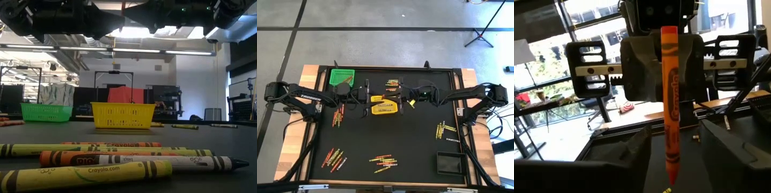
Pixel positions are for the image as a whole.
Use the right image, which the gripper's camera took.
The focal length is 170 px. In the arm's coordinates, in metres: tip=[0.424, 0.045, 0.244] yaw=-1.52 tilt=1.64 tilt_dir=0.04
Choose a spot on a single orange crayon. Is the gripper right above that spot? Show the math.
Single orange crayon: pixel (669, 107)
Spot straight below the gripper: (671, 128)
Error right in the picture ≈ 0.002 m
Error up in the picture ≈ -0.009 m (measured in the arm's xy plane; from this camera angle, the point appears above the landing spot)
Picture right, in the arm's axes = (cos(yaw), sin(yaw)) = (cos(-1.52), sin(-1.52)) = (0.051, -0.999)
Picture up, in the arm's axes = (-sin(yaw), cos(yaw)) = (0.999, 0.051)
Move = error right × picture right + error up × picture up = 0.002 × (0.051, -0.999) + (-0.009) × (0.999, 0.051) = (-0.009, -0.002) m
Target = tip + move = (0.424, 0.045) + (-0.009, -0.002) = (0.415, 0.043) m
Distance to move = √((-0.009)² + (-0.002)²) = 0.009 m
Lined up (within 0.02 m)? 0.009 < 0.02, so yes
